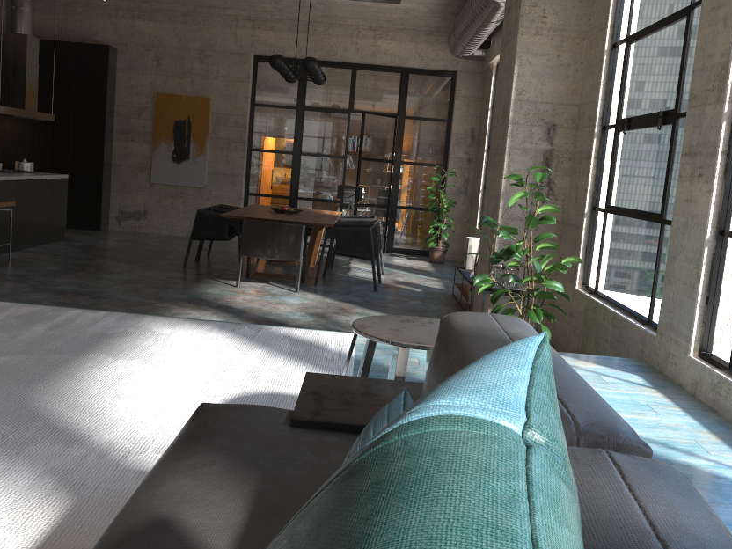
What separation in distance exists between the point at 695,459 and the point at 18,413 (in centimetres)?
250

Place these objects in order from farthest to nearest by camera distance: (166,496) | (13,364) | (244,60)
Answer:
(244,60) > (13,364) > (166,496)

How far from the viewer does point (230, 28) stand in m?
12.7

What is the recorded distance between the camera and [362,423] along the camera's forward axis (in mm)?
1833

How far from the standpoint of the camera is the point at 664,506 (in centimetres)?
77

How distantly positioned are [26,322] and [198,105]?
30.4 ft

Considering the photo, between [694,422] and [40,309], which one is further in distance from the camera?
[40,309]

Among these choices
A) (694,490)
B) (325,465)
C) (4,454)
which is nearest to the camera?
(694,490)

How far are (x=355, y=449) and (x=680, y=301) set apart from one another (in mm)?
3435

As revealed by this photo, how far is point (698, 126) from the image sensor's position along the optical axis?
4153 millimetres

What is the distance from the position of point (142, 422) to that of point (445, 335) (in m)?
1.57

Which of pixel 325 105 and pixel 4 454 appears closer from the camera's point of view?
pixel 4 454

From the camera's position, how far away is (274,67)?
8.98 meters

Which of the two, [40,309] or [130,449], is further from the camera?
[40,309]

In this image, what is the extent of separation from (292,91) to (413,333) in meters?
11.2

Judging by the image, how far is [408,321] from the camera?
8.70ft

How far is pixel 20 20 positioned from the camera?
1008 cm

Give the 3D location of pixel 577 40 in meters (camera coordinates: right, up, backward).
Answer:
(1.77, 1.97, -6.56)

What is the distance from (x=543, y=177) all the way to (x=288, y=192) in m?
8.07

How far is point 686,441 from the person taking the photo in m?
3.20

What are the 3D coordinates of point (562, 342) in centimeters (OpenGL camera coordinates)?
(162, -56, -650)

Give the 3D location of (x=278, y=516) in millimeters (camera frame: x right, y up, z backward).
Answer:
(-149, -409, -1326)

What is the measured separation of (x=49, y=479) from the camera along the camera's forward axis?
225cm
